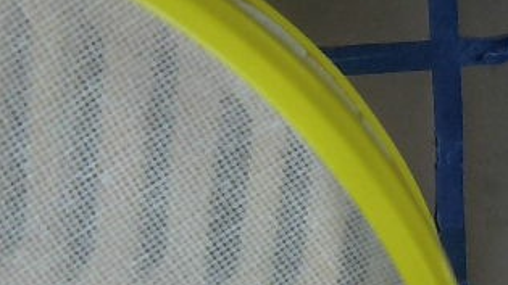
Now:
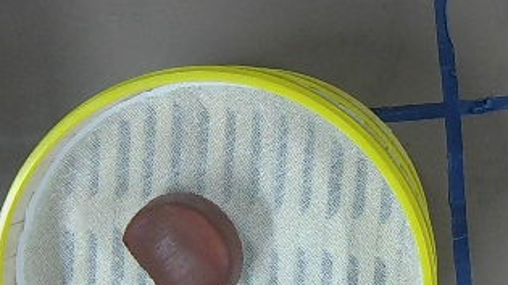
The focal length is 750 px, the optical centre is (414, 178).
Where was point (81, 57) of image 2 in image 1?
out of view
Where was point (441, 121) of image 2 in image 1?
[425, 76]
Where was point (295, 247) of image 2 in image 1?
out of view
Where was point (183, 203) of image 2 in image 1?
out of view
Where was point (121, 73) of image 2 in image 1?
out of view
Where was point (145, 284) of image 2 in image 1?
out of view
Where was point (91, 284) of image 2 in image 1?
out of view
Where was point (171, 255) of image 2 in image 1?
out of view
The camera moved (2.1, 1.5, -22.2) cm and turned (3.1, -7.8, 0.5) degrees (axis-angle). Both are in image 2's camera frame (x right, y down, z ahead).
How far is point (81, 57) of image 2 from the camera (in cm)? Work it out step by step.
Match in image 1: out of view, so can't triangulate
Estimated depth ≈ 46.4 cm
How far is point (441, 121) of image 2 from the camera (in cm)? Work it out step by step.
Match in image 1: (425, 76)
Lens distortion: small
Without the rotation = (425, 76) rotated by (-3.1, 7.8, -0.5) degrees = (527, 116)
Parallax in x = 527 - 441 = 86 px
Pixels from centre = 527 - 414 = 113 px
Depth = (focal length * move right - pixels from centre * move ahead) / parallax = (750 * 2.1 - 113 * (-22.2)) / 86 = (1575 - (-2508.6)) / 86 = 4083.6 / 86 = 47.5 cm
